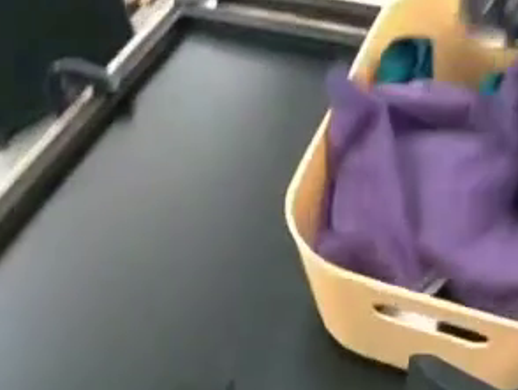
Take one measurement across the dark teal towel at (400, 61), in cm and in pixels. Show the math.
Real size ≈ 3.8 cm
Opposite edges: (381, 61), (432, 61)
Size in the image = 432 − 381 = 51 px
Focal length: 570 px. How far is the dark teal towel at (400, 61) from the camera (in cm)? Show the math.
Depth = focal length × real size / size in the image = 570 × 3.8 / 51 = 42.5 cm
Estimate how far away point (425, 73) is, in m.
0.41
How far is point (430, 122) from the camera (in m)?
0.36
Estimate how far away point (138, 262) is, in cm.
45.9
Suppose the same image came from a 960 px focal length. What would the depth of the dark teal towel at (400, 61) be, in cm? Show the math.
Depth = focal length × real size / size in the image = 960 × 3.8 / 51 = 71.5 cm
